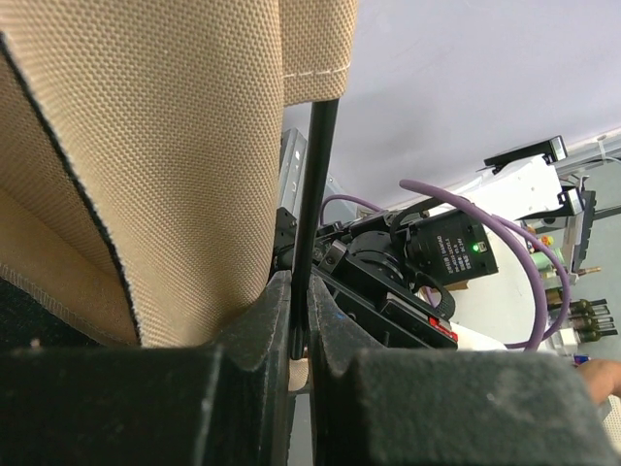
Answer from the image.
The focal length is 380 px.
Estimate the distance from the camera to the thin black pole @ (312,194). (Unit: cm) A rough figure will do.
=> Depth: 11 cm.
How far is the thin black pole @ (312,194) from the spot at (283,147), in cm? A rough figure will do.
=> Estimated: 59 cm.
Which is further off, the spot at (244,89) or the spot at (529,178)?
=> The spot at (529,178) is further away.
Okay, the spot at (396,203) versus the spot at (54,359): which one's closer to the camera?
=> The spot at (54,359) is nearer the lens.
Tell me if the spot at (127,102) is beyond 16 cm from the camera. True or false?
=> False.
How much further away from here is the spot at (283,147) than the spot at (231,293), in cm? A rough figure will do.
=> It's 55 cm farther away.
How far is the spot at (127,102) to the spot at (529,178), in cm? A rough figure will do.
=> Around 43 cm, point to point.
